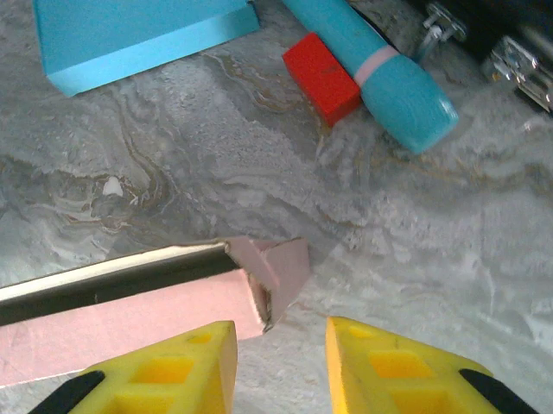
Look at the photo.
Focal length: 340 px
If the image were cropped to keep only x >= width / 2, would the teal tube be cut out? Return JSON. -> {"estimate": "no"}
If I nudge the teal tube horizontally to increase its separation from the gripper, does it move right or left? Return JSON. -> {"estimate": "right"}
